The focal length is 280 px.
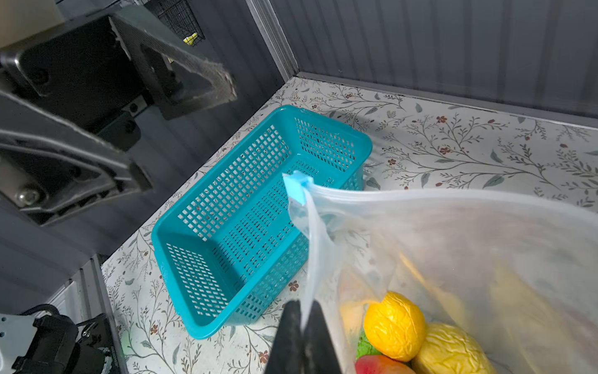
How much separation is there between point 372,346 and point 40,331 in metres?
0.466

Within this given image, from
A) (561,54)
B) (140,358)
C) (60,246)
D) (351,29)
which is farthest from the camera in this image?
(60,246)

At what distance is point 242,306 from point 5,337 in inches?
12.11

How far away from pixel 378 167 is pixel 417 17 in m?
0.273

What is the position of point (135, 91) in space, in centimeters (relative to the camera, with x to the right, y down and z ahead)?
(-10.7, -5.9, 18.1)

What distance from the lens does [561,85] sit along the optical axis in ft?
1.377

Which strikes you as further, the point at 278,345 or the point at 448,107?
the point at 448,107

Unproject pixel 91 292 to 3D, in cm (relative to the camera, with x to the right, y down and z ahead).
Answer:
(-46.3, 21.6, 66.1)

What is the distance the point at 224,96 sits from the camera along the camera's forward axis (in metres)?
0.151

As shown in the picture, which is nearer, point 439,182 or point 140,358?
point 439,182

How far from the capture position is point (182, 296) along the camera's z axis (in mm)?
407

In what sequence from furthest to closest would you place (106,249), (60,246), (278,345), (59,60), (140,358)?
(106,249)
(60,246)
(140,358)
(59,60)
(278,345)

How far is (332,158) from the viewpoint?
0.547 m

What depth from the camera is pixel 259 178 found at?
1.976 feet

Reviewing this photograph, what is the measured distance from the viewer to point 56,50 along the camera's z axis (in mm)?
135

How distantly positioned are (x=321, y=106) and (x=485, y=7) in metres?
0.385

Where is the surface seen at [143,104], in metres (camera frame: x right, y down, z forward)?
(-0.106, -0.054, 0.190)

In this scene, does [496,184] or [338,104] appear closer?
[496,184]

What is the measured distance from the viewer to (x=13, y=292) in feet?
2.172

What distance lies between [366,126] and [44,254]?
77.8 centimetres

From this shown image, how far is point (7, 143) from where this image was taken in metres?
0.104

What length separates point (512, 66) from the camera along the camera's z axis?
44.6 centimetres

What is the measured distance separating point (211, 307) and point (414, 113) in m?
0.493
